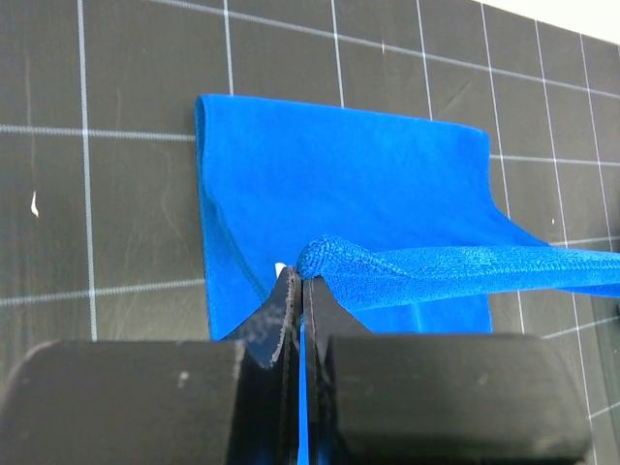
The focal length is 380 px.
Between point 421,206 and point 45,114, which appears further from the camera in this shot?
point 421,206

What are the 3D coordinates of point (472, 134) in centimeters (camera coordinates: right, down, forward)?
(17.6, -10.9, 41.2)

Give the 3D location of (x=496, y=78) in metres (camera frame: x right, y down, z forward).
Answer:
(0.224, -0.188, 0.455)

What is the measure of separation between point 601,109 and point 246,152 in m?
0.56

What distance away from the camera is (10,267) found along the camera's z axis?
9.06 inches

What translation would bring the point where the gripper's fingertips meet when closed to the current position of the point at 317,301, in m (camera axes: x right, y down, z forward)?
(0.005, 0.001, -0.042)

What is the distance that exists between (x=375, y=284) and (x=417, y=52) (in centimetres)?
33.1

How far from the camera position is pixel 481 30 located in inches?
17.87

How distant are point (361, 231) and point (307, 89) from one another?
0.13 meters

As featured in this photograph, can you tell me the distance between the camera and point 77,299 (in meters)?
0.24

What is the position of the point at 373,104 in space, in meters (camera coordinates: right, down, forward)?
(0.061, -0.126, 0.368)

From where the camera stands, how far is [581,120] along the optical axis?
0.53m

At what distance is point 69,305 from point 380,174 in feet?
0.88

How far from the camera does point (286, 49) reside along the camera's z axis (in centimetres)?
33.2

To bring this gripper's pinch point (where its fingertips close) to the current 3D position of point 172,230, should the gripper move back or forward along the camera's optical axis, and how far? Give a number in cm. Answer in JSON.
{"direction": "forward", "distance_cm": 12.5}

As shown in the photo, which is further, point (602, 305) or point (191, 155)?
point (602, 305)

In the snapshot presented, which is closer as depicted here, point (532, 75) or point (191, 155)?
point (191, 155)

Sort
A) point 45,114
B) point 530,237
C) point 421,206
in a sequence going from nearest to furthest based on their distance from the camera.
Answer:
1. point 45,114
2. point 421,206
3. point 530,237

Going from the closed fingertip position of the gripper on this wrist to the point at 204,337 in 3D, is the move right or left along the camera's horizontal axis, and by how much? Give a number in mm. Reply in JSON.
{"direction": "left", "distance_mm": 74}

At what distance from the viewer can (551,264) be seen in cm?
17.6

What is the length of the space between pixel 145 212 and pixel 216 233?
0.05 m

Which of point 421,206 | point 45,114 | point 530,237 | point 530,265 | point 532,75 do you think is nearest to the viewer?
point 530,265

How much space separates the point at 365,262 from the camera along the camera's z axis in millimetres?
157

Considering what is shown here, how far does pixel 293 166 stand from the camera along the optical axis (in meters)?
0.32

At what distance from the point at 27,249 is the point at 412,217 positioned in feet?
0.99

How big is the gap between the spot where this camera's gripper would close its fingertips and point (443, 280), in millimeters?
66

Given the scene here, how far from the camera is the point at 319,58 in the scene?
0.35m
